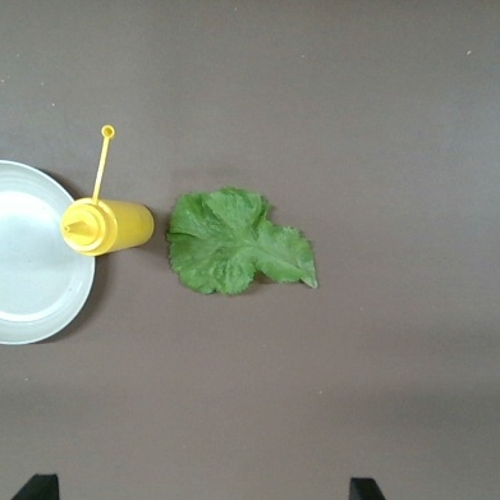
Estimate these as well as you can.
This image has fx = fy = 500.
- From the fingertips, how would one move along the gripper's axes to arrive at the yellow plastic squeeze bottle?
1) left: 10.0 cm, down: 9.7 cm and forward: 23.9 cm 2) left: 10.0 cm, up: 9.7 cm and forward: 23.9 cm 3) right: 10.0 cm, down: 9.7 cm and forward: 23.9 cm 4) right: 10.0 cm, up: 9.7 cm and forward: 23.9 cm
- 2
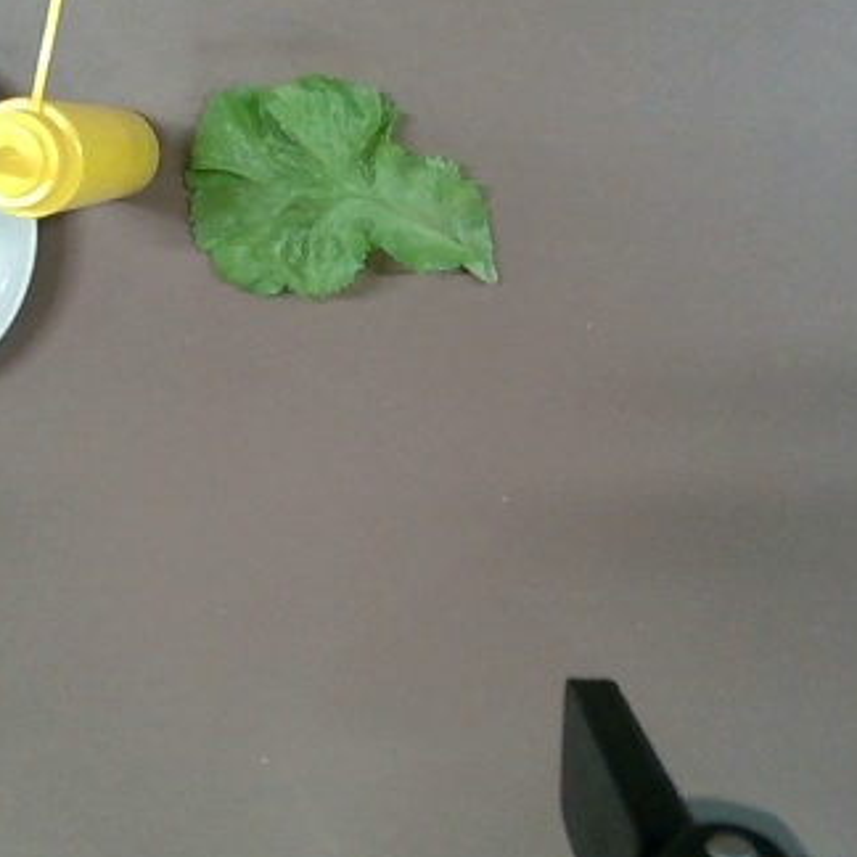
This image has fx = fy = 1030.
- From the fingertips, how would one move along the gripper's axes to arrive at the yellow plastic squeeze bottle?
1) left: 9.9 cm, down: 9.7 cm and forward: 23.8 cm 2) right: 9.9 cm, up: 9.7 cm and forward: 23.8 cm 3) right: 9.9 cm, down: 9.7 cm and forward: 23.8 cm 4) left: 9.9 cm, up: 9.7 cm and forward: 23.8 cm
- 4
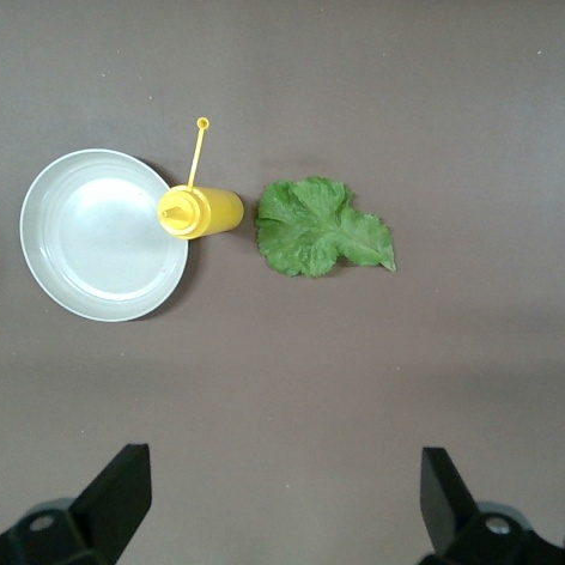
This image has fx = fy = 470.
- From the fingertips, how would one move along the gripper's axes to arrive at the yellow plastic squeeze bottle?
1) right: 9.4 cm, down: 9.7 cm and forward: 23.9 cm 2) left: 9.4 cm, down: 9.7 cm and forward: 23.9 cm 3) right: 9.4 cm, up: 9.7 cm and forward: 23.9 cm 4) left: 9.4 cm, up: 9.7 cm and forward: 23.9 cm
- 4
